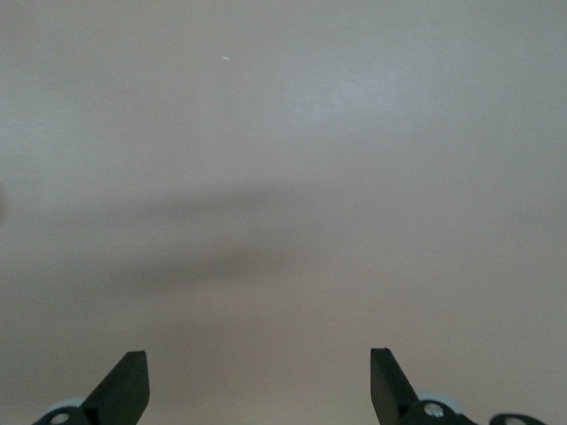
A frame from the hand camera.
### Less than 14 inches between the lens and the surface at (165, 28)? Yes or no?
no

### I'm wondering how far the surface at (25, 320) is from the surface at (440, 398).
~27.8 inches

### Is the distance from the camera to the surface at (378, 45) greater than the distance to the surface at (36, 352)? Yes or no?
no

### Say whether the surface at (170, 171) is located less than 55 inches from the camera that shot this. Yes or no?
yes

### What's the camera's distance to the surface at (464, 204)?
~22.5 inches

